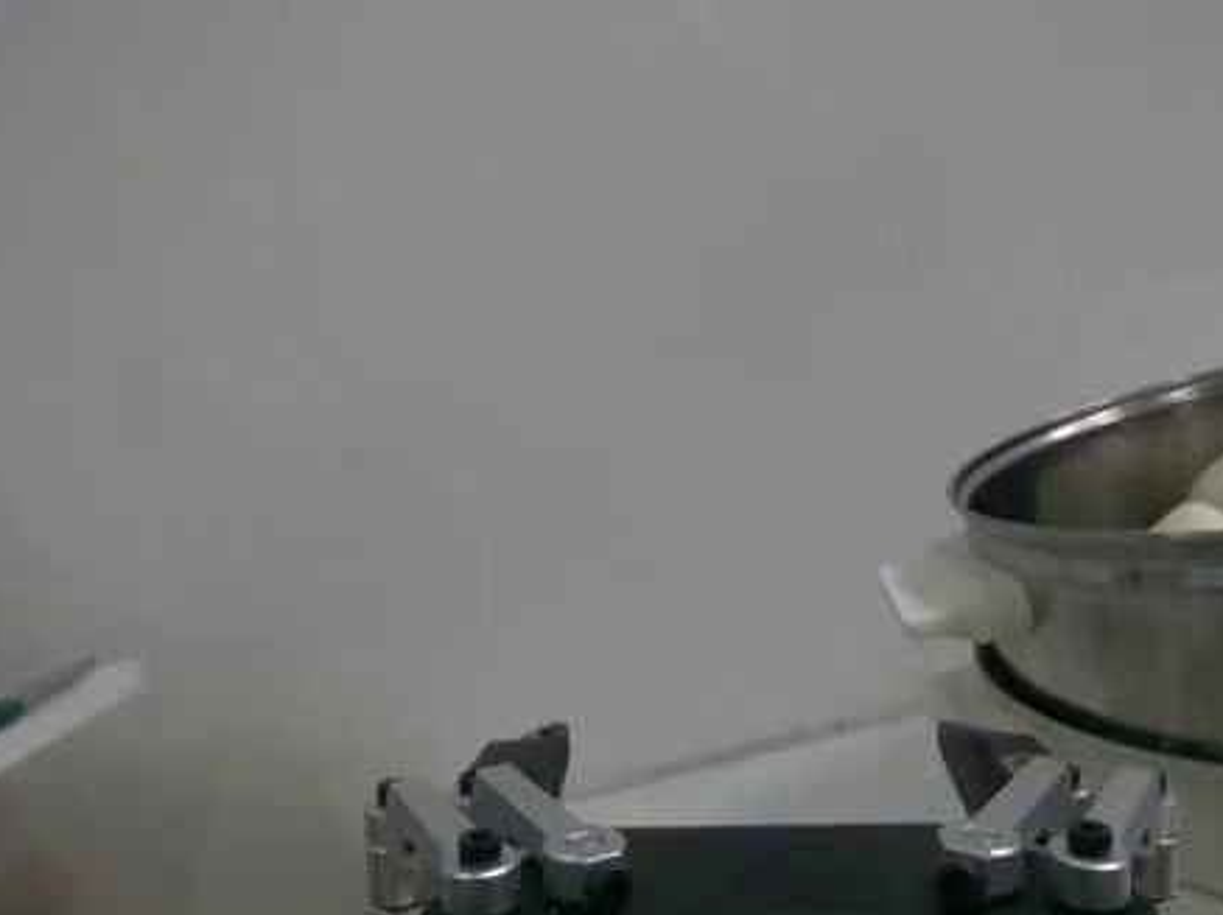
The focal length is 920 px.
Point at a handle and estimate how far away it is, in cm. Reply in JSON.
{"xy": [958, 600], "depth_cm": 33.8}
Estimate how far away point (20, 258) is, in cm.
64.8
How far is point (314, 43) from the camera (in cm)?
61.4
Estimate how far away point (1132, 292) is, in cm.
63.8
